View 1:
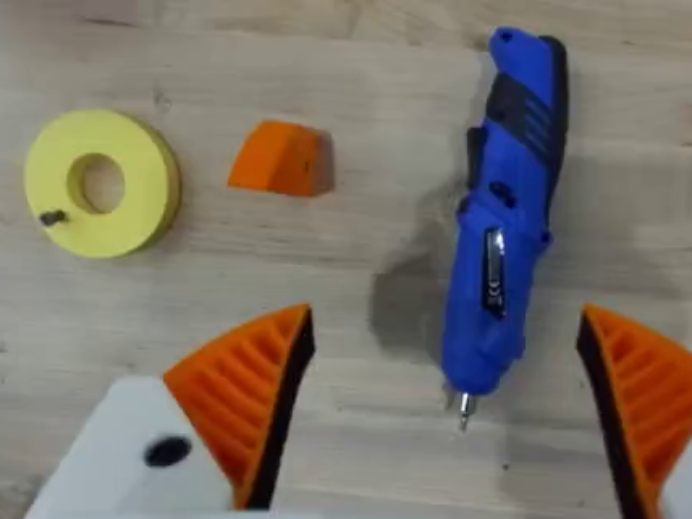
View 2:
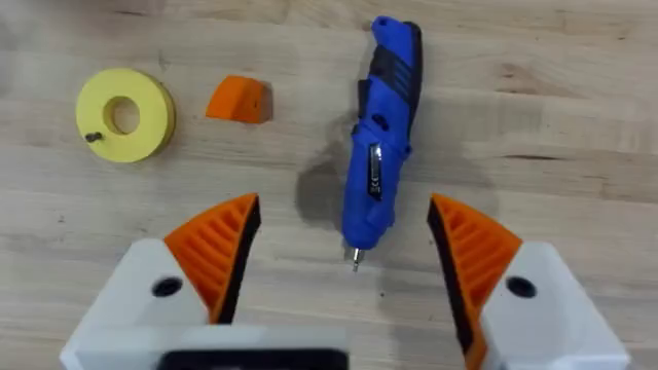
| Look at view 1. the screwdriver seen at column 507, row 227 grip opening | 5.3cm |
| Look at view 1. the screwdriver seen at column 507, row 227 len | 22.0cm |
